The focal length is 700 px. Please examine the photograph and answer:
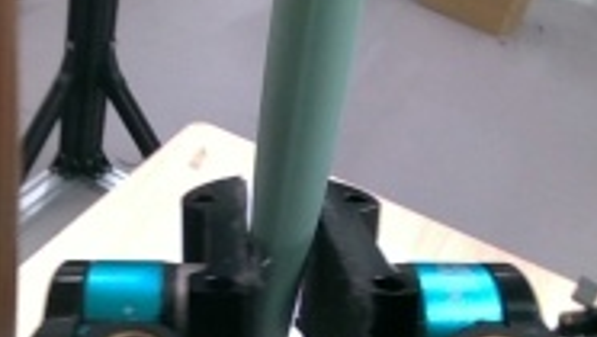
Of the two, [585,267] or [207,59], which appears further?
[207,59]

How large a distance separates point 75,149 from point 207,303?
1.56 m

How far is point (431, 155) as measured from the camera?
7.098 ft

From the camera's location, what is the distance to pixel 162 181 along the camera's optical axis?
27.56 inches

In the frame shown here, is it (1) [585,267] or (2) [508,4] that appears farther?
(2) [508,4]

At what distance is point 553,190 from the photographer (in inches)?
85.91

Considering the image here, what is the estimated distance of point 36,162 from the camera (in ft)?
5.23

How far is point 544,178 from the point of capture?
222.9cm

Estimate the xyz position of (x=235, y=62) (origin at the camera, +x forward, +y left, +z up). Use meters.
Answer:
(2.350, 0.216, 0.354)

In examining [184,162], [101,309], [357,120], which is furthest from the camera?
[357,120]

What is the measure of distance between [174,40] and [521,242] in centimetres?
128.4

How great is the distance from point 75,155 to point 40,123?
0.466ft

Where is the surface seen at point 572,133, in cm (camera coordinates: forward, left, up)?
(255.6, -93.6, 11.8)

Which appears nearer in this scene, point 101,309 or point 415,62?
point 101,309

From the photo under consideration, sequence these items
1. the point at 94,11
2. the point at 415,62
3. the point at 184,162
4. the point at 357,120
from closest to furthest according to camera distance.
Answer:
the point at 184,162 < the point at 94,11 < the point at 357,120 < the point at 415,62

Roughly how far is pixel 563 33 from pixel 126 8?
2060 mm

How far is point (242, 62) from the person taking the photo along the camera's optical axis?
7.743 ft

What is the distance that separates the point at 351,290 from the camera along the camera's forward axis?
81 mm

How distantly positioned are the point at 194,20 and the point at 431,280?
254.6 centimetres

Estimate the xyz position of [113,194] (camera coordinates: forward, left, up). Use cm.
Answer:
(66.8, 18.2, -2.5)

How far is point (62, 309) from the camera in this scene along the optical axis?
8.1cm

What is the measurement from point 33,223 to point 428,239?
1.00m

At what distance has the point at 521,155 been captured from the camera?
7.574 ft
